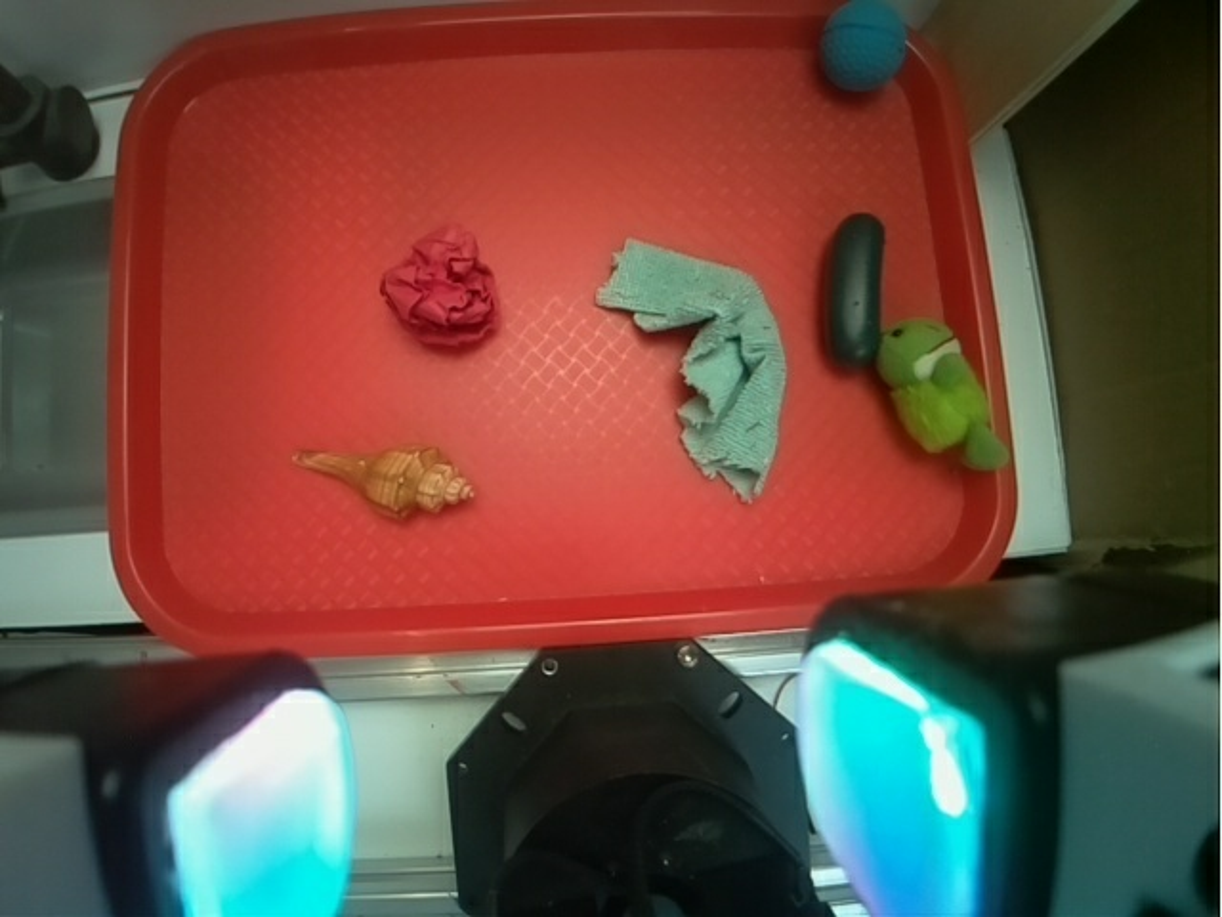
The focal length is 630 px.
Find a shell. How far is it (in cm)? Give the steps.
Pixel: (392, 480)
Endpoints: (382, 452), (385, 513)
Size in pixels = sqrt((385 - 382)**2 + (513 - 452)**2) = 61 px
Actual size ~ 2.6 cm
Depth = focal length * actual size / size in pixels = 630 * 2.6 / 61 = 26.9 cm
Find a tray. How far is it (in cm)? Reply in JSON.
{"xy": [289, 191], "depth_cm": 29.0}
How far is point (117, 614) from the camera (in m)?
0.278
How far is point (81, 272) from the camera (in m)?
0.287
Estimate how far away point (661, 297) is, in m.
0.286
